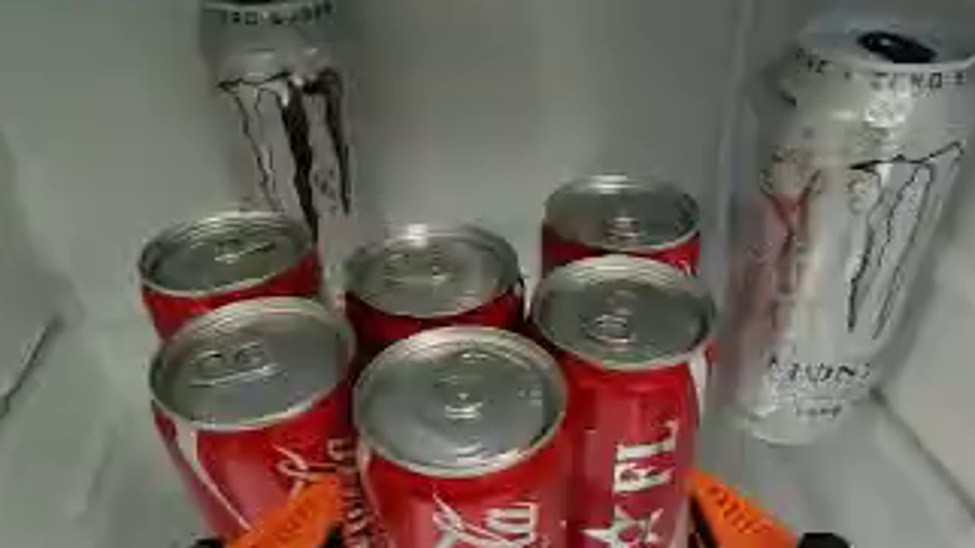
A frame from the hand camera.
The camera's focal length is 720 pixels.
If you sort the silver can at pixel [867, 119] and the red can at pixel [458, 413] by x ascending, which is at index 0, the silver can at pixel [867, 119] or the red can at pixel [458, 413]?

the red can

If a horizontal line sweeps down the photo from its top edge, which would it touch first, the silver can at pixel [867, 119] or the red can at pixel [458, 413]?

the silver can

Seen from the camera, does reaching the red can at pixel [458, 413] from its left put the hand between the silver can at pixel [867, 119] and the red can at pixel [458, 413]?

no

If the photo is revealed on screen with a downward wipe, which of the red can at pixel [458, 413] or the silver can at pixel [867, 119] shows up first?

the silver can

